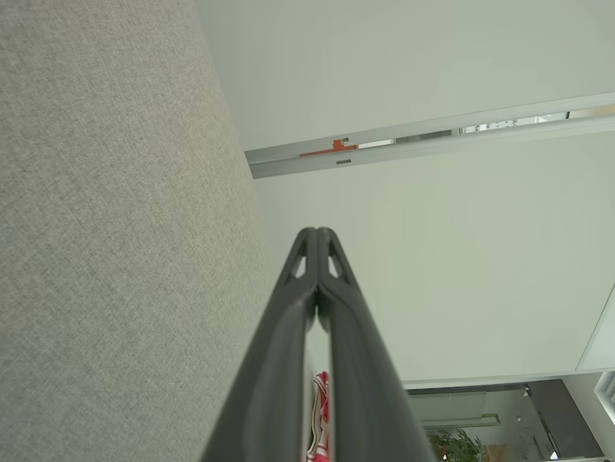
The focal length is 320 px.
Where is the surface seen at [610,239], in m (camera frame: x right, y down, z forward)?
(0.823, 0.022, 0.813)

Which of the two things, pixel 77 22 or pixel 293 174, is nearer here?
pixel 77 22

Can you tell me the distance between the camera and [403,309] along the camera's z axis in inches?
40.60

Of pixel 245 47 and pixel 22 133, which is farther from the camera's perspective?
pixel 245 47

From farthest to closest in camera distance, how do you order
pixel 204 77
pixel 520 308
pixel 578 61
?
pixel 520 308
pixel 578 61
pixel 204 77

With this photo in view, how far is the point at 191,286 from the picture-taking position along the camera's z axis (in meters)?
0.260

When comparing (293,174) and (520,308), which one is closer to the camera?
(293,174)

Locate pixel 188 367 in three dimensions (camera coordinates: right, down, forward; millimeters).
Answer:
(-93, 108, 247)

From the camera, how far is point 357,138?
2.371ft

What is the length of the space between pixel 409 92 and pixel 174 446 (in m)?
0.702

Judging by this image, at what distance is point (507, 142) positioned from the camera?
69.8 cm

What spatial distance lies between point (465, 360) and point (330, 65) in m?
1.113

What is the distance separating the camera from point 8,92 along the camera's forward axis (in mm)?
136

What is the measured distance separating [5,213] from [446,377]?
1412 millimetres

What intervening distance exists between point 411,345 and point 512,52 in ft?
3.079

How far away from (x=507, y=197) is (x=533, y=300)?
405 mm

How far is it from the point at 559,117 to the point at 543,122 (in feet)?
0.115

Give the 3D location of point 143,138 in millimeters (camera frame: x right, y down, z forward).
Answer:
(-119, -67, 221)

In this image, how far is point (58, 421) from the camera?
5.89 inches

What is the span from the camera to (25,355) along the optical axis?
0.137 m

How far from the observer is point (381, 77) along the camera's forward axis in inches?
25.37

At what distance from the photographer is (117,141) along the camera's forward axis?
197mm

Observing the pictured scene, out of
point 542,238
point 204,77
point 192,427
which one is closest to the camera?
point 192,427
